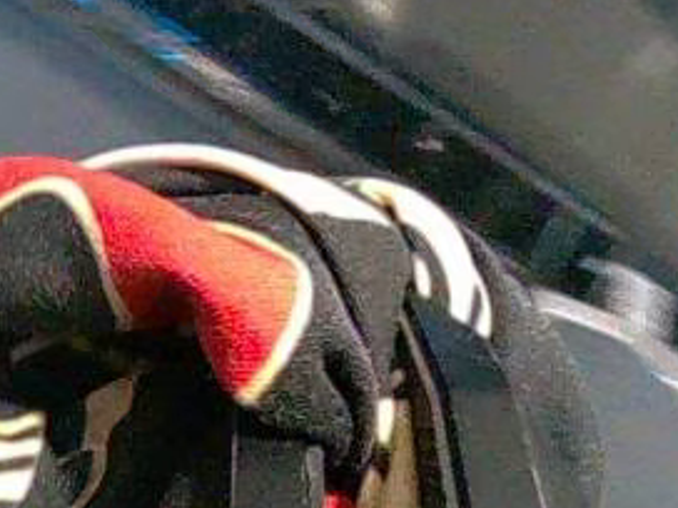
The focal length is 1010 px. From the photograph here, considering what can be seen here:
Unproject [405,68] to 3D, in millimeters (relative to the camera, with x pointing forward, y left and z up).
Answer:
(271, -17, 50)

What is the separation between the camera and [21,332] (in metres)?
0.08

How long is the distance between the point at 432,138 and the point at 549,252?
0.04 meters

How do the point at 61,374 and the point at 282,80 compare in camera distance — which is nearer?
the point at 61,374

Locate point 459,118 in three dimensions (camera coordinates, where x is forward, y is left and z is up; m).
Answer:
(0.271, -0.032, 0.036)

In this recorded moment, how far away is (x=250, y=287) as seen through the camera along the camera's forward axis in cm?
7.7

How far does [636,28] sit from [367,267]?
201 millimetres

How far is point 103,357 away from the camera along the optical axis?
8.4cm

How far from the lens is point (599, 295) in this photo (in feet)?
0.87

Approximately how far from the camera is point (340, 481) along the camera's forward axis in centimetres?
8.4

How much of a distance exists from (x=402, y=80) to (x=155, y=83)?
67mm

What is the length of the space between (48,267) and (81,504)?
0.069 ft

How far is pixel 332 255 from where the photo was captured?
9.0cm

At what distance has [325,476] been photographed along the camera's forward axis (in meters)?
0.08

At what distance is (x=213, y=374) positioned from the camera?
0.08 meters

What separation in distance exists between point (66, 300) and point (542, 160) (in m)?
0.23

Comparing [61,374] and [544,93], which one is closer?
[61,374]

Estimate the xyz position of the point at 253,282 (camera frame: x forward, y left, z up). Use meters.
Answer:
(0.078, 0.007, -0.002)

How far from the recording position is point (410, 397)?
88 mm

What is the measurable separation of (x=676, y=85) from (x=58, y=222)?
23.4 cm
